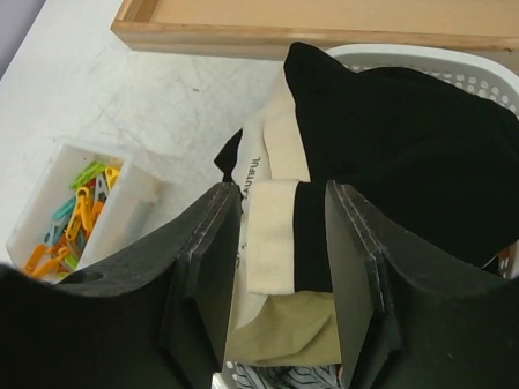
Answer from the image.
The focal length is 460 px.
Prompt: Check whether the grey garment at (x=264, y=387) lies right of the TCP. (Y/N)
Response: N

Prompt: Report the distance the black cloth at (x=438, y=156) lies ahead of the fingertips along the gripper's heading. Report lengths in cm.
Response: 11.5

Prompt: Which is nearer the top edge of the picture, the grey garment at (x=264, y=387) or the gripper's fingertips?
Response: the gripper's fingertips

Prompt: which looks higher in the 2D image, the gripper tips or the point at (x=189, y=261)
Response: the gripper tips

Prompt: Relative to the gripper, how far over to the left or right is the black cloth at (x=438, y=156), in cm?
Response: 11.5 right

